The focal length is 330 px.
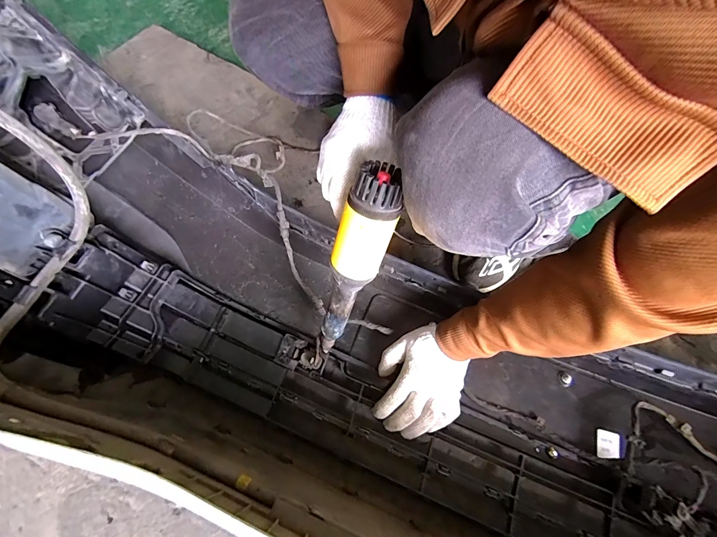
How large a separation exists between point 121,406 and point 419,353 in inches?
16.54

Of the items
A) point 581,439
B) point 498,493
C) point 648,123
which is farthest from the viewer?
point 581,439

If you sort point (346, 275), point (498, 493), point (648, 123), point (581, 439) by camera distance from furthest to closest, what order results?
point (581, 439), point (498, 493), point (346, 275), point (648, 123)

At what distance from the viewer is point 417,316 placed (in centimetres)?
58.3

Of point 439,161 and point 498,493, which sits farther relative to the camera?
point 498,493

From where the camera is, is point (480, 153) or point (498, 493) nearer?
point (480, 153)

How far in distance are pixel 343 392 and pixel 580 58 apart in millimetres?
476

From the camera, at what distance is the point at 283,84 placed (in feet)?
1.602

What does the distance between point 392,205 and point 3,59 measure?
47.9cm

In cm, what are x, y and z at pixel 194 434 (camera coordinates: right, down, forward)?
(-21.9, 22.2, 44.3)

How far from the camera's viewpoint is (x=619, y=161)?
0.202m

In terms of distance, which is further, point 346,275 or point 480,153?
point 346,275

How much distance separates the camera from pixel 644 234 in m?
0.255

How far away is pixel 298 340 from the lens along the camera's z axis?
0.527 meters

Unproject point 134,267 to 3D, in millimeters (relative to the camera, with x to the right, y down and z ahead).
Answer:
(-314, -2, 463)

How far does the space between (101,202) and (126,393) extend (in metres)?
0.282

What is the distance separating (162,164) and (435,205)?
1.643ft

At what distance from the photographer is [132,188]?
52.5cm

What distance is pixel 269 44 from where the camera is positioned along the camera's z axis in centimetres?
43.6

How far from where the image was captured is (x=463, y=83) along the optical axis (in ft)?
0.759

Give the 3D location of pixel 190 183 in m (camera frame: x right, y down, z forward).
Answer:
(-0.286, -0.145, 0.565)

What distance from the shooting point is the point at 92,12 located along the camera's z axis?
0.902 meters

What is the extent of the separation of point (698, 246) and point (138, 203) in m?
0.663
